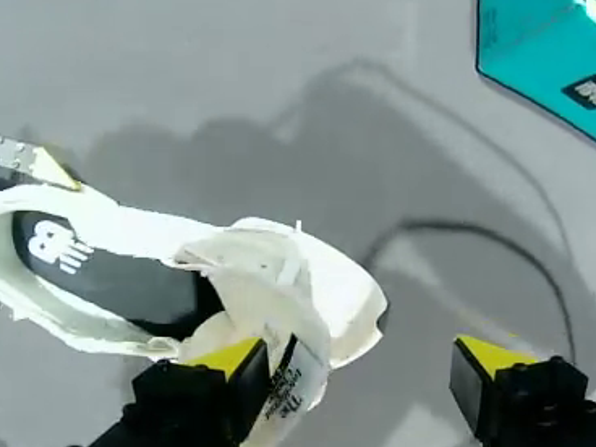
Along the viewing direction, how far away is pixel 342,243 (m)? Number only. 0.264
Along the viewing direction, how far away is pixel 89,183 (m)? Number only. 0.240
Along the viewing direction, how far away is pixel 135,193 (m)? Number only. 0.245
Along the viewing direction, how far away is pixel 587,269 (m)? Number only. 0.298
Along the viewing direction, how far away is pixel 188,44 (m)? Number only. 0.251
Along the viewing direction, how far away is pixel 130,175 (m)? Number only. 0.245
